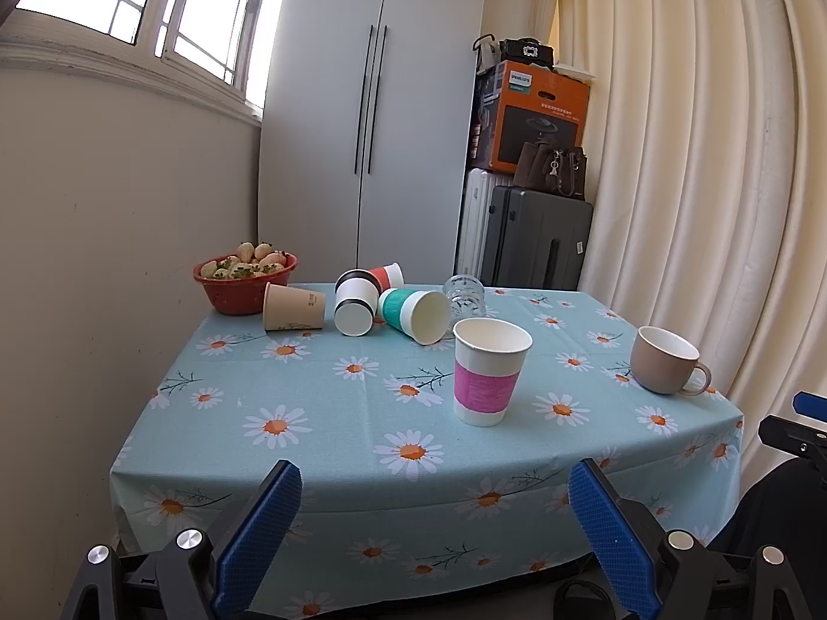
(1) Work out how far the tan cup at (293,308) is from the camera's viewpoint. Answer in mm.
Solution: 468 millimeters
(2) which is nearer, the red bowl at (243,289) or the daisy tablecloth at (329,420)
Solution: the daisy tablecloth
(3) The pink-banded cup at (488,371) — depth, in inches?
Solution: 12.6 inches
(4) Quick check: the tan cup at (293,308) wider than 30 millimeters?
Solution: yes
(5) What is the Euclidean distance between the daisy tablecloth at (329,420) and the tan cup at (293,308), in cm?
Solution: 20.4 centimeters
